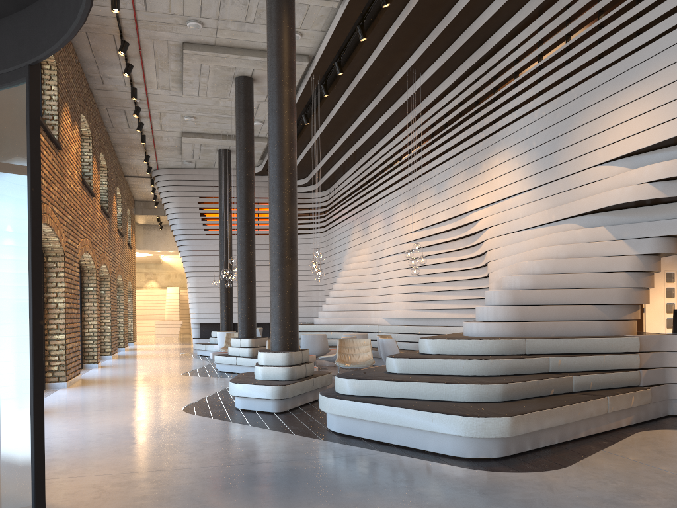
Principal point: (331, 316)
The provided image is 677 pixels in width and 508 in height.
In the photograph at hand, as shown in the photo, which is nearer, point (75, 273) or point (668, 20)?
point (668, 20)

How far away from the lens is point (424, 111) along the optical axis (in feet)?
38.4

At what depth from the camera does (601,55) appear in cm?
676

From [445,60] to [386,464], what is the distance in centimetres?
771

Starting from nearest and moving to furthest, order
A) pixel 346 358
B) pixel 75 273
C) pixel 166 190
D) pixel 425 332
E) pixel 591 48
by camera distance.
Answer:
pixel 591 48, pixel 346 358, pixel 75 273, pixel 425 332, pixel 166 190

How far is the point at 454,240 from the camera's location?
1085 centimetres

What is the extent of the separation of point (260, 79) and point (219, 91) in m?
1.16

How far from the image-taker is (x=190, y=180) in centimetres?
1977

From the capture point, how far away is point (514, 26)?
828cm

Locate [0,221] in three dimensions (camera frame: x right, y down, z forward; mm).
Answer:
(-1742, -505, 3070)

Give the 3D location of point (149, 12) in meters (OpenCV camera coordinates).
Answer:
(-2.99, -4.98, 9.54)

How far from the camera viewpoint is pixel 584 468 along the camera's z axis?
4.38m

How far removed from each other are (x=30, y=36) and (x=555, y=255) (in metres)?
5.89

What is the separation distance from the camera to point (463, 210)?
32.7 ft

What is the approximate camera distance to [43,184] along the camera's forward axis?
8184 mm

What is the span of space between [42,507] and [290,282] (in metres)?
4.89

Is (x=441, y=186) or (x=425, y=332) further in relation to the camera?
(x=425, y=332)

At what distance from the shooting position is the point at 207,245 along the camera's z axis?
66.1ft

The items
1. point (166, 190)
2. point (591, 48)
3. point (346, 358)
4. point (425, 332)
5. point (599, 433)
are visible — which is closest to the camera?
point (599, 433)

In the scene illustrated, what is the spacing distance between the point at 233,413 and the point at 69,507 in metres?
3.44

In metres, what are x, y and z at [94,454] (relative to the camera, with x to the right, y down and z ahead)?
(-2.04, 1.18, 5.02)

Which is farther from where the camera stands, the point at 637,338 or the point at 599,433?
the point at 637,338

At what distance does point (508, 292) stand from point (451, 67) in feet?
17.5
